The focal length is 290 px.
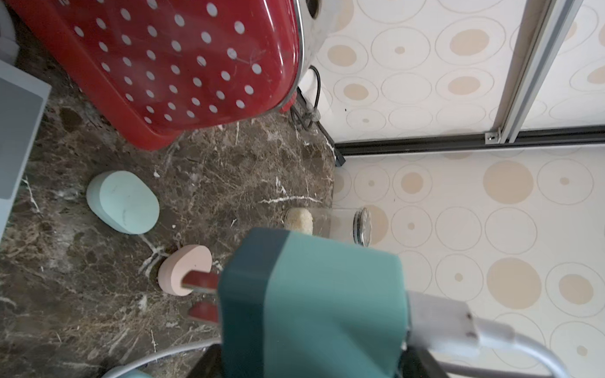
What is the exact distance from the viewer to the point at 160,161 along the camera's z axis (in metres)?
0.318

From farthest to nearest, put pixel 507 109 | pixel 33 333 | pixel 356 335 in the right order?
pixel 507 109 → pixel 33 333 → pixel 356 335

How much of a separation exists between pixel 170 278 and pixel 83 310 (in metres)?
0.071

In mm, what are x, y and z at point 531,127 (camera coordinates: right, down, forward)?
(549, -136, 676)

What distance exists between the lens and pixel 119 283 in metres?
0.279

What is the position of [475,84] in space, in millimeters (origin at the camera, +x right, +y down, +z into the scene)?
(345, -194, 568)

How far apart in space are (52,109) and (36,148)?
31 mm

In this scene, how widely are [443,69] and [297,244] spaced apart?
59.5cm

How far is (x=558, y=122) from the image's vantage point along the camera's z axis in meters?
0.642

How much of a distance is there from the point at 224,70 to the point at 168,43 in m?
0.038

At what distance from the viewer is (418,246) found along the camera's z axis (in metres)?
0.749

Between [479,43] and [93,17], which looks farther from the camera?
[479,43]

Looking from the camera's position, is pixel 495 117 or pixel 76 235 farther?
pixel 495 117

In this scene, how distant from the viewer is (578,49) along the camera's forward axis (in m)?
0.450

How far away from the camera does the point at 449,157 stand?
0.774 m

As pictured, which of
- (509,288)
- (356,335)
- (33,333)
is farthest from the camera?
(509,288)

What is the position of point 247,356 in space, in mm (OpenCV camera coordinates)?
(-13, 39, 73)

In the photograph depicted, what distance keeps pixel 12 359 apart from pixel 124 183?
13.5cm

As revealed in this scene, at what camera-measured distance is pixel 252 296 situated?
0.067 meters

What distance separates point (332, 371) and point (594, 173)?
872mm

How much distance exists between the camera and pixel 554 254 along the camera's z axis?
629 millimetres

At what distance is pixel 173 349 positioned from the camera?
0.320 meters

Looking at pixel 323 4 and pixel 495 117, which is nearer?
pixel 323 4
